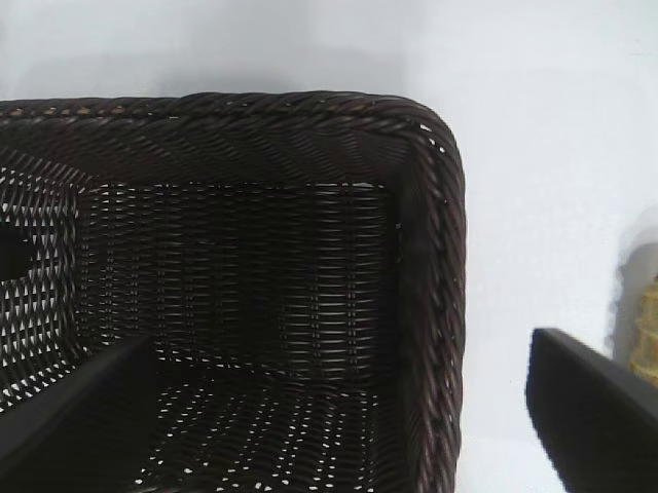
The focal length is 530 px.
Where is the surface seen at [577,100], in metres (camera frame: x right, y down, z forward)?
(0.134, -0.074, 0.292)

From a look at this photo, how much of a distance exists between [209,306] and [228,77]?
0.471 ft

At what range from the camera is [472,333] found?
298 mm

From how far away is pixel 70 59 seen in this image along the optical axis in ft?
1.176

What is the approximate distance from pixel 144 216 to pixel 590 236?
26.1 centimetres

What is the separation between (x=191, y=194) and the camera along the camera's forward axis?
1.067 feet

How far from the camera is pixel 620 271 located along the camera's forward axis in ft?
0.923

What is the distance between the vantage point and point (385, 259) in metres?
0.293

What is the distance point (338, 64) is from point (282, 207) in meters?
0.094

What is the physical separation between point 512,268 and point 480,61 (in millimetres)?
120

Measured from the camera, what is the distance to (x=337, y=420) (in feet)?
0.899

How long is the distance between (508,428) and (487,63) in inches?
8.09

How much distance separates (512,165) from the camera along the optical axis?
29.8cm

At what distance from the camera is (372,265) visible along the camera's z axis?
11.59 inches

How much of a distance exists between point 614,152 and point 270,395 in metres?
0.231

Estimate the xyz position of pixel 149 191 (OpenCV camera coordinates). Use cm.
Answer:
(-11.5, -2.7, 33.4)

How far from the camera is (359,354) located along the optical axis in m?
0.293

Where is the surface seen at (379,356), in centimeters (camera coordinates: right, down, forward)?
(2.6, 6.7, 29.0)
